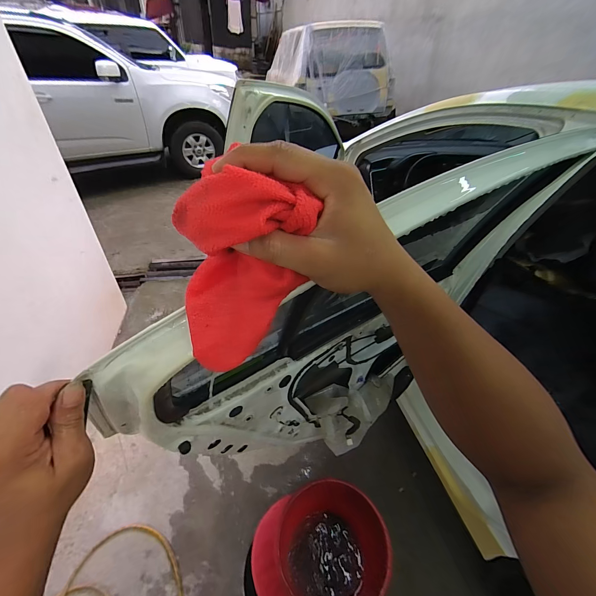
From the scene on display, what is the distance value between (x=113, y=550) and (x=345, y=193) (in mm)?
1560

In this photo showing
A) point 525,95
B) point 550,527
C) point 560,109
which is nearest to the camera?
point 550,527

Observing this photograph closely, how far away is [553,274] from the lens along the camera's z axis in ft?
4.85

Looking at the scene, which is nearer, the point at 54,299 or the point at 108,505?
the point at 108,505

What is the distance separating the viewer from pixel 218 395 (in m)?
0.45

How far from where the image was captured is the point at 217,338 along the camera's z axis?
0.23 metres

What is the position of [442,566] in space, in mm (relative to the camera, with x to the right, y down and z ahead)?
(560, 1043, 1130)

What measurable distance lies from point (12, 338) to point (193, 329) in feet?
4.42

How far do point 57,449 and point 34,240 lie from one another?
4.650 feet

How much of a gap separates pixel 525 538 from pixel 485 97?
3.734ft

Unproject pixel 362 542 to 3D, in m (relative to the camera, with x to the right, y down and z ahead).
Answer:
(0.178, 0.680, 0.807)

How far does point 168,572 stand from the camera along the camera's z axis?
3.543ft

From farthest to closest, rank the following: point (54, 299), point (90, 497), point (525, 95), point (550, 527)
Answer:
point (54, 299) > point (90, 497) > point (525, 95) > point (550, 527)

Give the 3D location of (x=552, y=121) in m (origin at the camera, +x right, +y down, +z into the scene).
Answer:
(0.646, -0.448, 0.737)

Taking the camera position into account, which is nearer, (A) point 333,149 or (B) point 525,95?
(B) point 525,95

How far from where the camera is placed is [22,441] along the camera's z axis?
0.20 metres

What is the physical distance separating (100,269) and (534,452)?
1.97 meters

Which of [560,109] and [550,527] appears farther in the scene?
[560,109]

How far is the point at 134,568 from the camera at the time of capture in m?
1.08

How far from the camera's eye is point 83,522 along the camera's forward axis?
1111 mm

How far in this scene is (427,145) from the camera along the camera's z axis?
140.8cm

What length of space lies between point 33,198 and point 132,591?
157.1 centimetres

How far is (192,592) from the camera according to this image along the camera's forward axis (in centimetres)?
104.5
